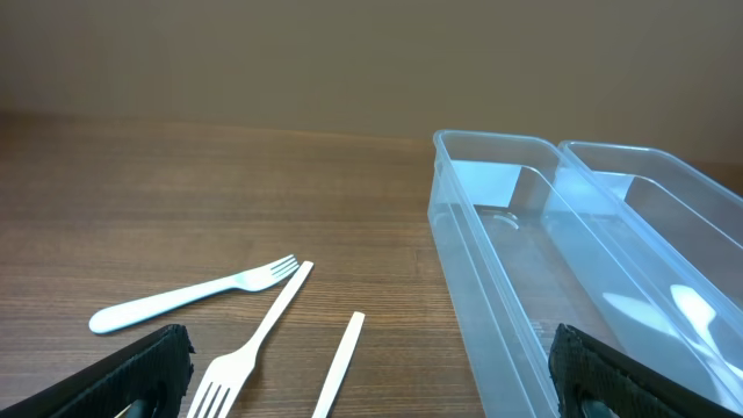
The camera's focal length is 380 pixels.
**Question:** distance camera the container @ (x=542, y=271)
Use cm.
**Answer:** About 38.0 cm.

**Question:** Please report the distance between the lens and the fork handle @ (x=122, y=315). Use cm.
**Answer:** Estimated at 28.2 cm.

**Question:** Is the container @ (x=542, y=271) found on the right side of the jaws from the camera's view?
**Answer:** Yes.

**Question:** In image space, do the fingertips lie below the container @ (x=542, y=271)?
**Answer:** Yes.

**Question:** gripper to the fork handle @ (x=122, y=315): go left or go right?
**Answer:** From what I can see, left.

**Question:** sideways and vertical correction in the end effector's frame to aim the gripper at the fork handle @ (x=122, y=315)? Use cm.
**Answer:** Move the gripper 18.9 cm to the left and 12.4 cm down.

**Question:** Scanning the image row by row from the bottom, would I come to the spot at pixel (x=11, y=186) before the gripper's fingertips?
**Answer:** No.

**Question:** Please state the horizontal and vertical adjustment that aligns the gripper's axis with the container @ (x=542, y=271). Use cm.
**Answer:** The in-plane displacement from the gripper axis to the container @ (x=542, y=271) amounts to 17.3 cm to the right and 15.1 cm down.

